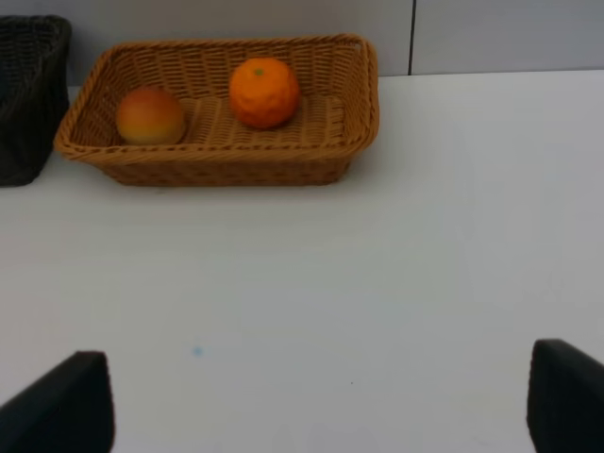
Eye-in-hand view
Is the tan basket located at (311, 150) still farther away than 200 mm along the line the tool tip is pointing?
yes
